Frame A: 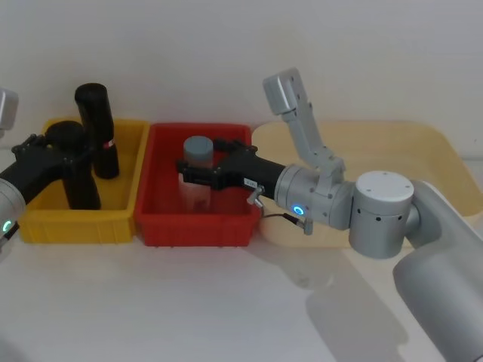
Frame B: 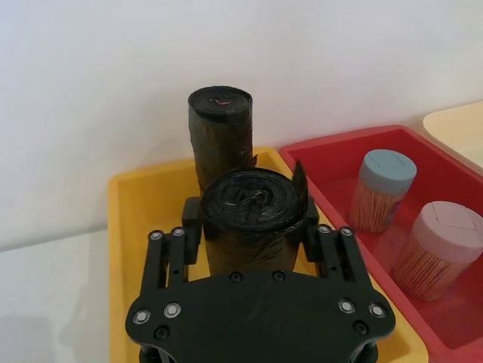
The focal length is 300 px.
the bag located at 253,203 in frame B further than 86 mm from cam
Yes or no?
yes

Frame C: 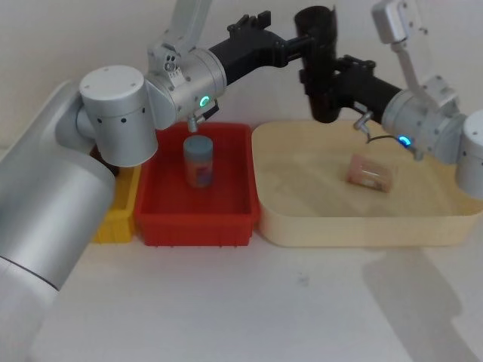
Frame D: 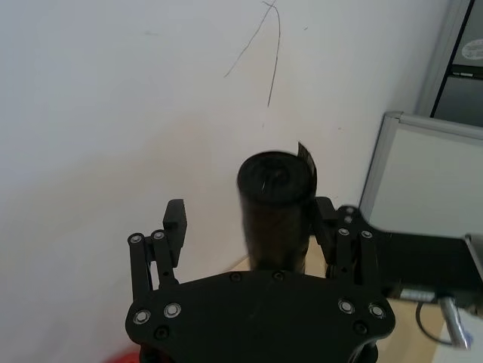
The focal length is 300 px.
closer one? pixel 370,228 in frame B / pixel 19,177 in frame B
pixel 19,177 in frame B

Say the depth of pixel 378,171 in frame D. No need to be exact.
703 mm

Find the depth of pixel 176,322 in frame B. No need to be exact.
100 mm

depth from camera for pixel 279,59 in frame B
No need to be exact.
317 mm

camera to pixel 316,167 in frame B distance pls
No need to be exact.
372 mm

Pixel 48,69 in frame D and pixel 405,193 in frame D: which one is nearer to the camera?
pixel 48,69 in frame D

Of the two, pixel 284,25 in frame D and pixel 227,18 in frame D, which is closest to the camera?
pixel 227,18 in frame D

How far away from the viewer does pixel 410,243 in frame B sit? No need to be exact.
255 mm

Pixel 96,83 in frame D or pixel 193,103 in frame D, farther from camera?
pixel 193,103 in frame D

